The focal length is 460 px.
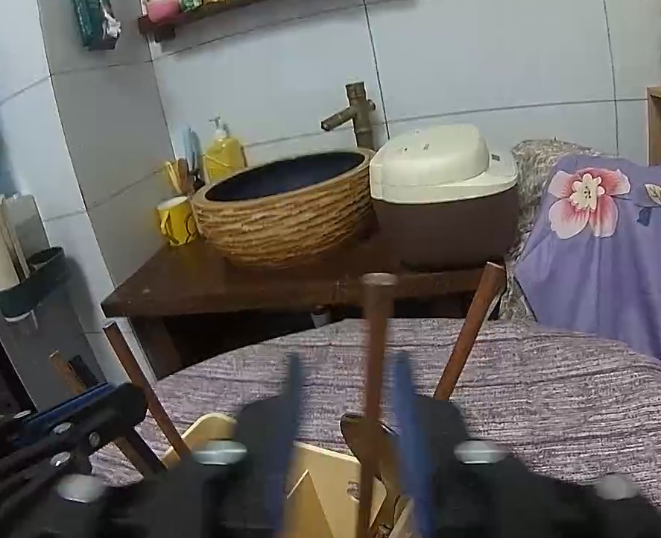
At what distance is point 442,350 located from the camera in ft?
1.701

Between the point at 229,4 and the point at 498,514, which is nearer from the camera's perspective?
the point at 498,514

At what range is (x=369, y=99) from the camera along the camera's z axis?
1.056m

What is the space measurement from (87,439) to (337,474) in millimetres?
135

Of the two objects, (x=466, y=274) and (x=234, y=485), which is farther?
(x=466, y=274)

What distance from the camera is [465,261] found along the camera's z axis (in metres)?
0.689

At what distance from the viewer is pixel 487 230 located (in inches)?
25.84

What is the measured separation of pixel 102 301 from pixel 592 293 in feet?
3.236

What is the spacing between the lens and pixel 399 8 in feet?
3.100

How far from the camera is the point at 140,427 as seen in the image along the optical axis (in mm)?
493

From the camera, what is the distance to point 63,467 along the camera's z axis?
0.103 meters

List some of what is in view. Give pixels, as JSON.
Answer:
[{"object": "brown chopstick", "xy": [372, 378]}]

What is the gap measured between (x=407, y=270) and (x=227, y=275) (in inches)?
13.73

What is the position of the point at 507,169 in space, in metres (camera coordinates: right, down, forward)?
(0.276, -0.154, 0.665)

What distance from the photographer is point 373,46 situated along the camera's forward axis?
0.998 m

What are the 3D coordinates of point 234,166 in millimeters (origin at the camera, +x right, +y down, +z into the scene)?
(-246, -260, 1132)

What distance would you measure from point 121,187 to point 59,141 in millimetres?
206

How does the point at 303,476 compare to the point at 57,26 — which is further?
the point at 57,26
